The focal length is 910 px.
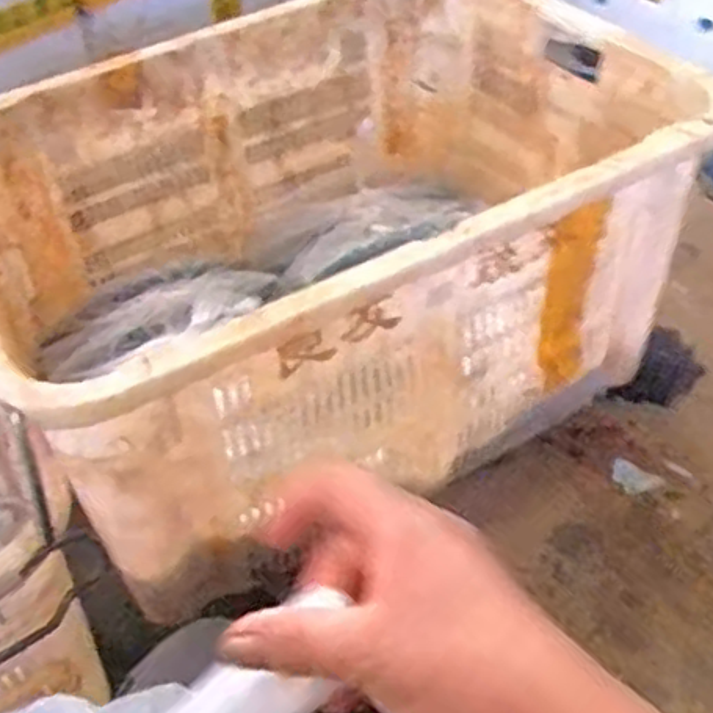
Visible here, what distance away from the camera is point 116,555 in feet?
2.451

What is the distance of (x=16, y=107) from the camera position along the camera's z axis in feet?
2.831

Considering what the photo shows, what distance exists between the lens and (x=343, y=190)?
1.170m

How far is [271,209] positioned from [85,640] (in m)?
0.566

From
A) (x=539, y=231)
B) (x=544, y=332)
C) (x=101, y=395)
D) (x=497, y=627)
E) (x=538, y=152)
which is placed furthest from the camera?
(x=538, y=152)

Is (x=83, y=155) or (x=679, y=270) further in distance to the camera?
(x=679, y=270)

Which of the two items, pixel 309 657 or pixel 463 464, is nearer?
pixel 309 657

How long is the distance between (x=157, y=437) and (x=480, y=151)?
0.667m

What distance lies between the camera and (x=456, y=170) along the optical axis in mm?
1179

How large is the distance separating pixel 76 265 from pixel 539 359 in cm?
53.5

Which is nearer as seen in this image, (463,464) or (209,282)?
(463,464)

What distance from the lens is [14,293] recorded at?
0.971 meters

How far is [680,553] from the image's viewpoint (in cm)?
90.7

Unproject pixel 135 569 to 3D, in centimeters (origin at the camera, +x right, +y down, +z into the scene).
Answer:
(-18.4, 17.5, 76.5)

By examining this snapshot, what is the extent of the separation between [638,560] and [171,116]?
666 mm

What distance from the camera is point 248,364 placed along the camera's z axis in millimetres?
660

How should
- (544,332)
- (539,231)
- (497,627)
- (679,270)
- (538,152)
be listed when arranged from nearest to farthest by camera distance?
(497,627), (539,231), (544,332), (538,152), (679,270)

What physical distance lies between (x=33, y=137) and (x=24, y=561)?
0.443m

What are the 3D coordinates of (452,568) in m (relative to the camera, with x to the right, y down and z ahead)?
(0.032, 0.071, 0.319)

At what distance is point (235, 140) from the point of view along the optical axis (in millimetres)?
1059

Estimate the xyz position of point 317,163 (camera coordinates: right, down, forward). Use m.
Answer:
(-0.050, -0.246, 1.138)

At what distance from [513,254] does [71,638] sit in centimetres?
48.7

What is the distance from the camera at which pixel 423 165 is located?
1185mm
